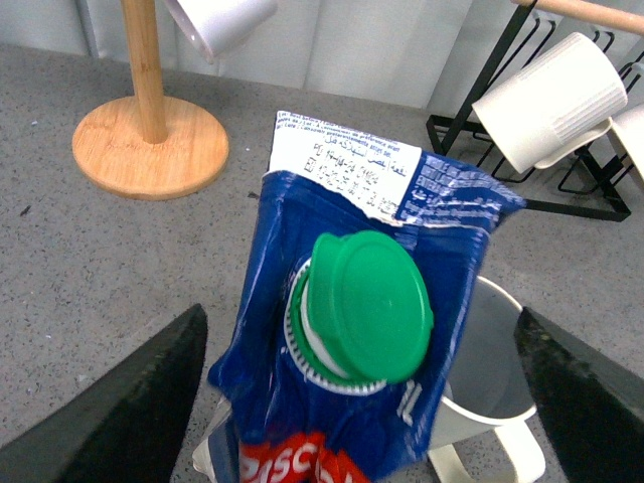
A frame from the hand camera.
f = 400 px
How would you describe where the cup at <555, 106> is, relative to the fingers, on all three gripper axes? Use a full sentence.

Your fingertips get to the cup at <555, 106> if you move the hand 18.6 centimeters to the right, 0.3 centimeters up and 26.8 centimeters forward.

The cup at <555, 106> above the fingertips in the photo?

Yes.

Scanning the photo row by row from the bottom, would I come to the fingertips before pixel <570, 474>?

No.

